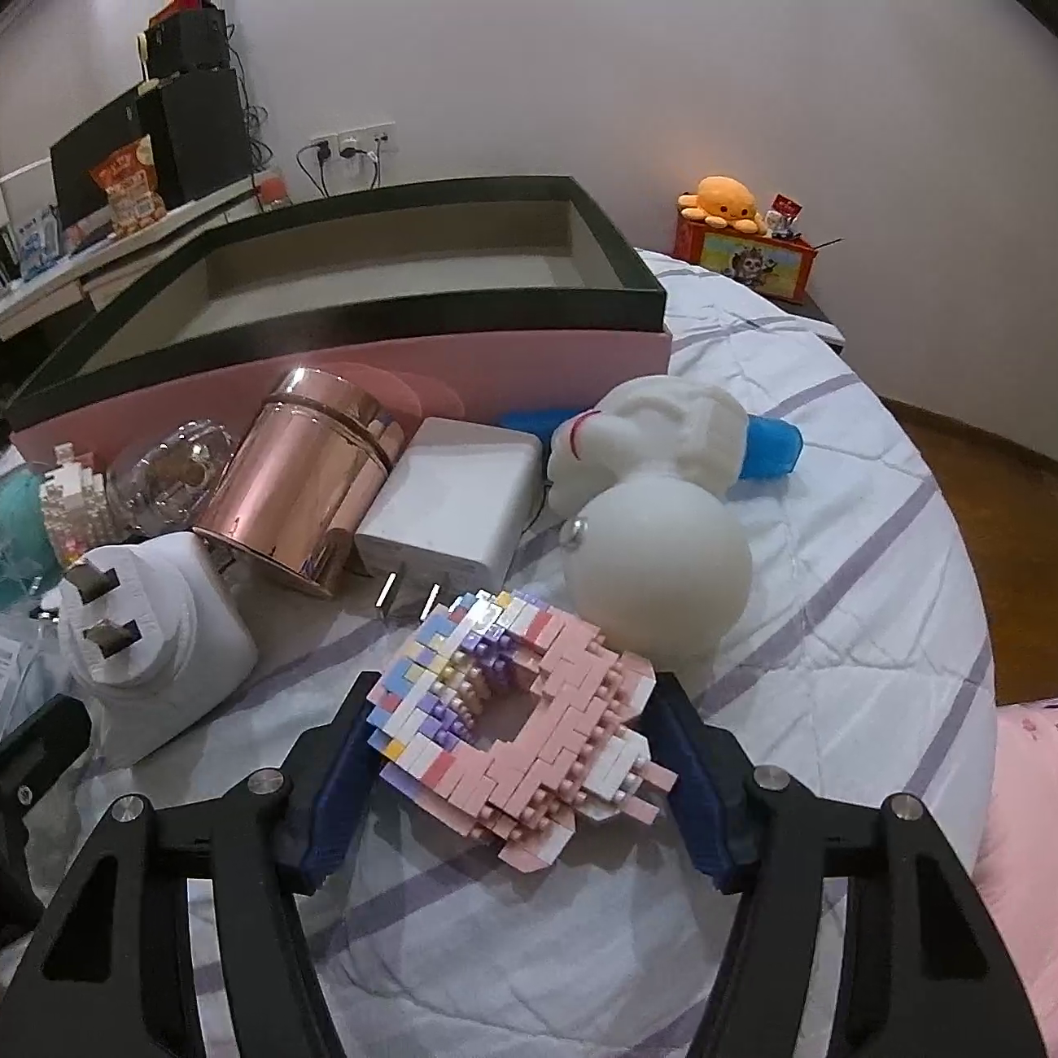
Counting pixel rows from the top of the image, which of the white plug adapter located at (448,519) or the pink brick model has the higher row index?
=> the pink brick model
After mirroring the image top-to-bottom, which would appear higher, the white plug adapter or the pink brick model?
=> the pink brick model
Which fits the blank to make this true, closer to or farther from: 'the pink brick model is ___ the camera than the white plug adapter'?
=> closer to
Sorting objects by depth in ascending order, with depth measured from the camera, which comes last, the pink brick model or the white plug adapter?
=> the white plug adapter
